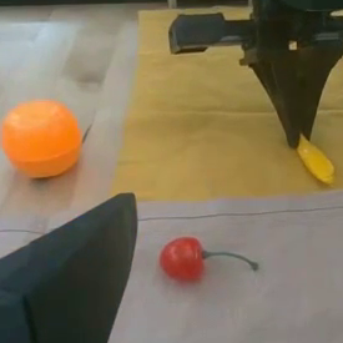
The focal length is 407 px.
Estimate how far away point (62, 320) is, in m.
0.067
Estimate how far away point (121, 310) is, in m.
0.221
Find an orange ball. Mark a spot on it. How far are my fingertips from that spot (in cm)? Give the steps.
Where the fingertips would meet: at (264, 219), depth ~ 10.9 cm
Orange ball: at (41, 137), depth ~ 26.9 cm
Ahead = object depth - fingertip depth = 26.9 - 10.9 = 16.0 cm
Right of the fingertips ~ -13.3 cm
Down from the fingertips ~ -2.7 cm
Distance = sqrt(ahead**2 + right**2 + down**2) = sqrt(16.0**2 + (-13.3)**2 + (-2.7)**2) = 21.0 cm
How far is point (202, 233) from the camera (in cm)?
25.2
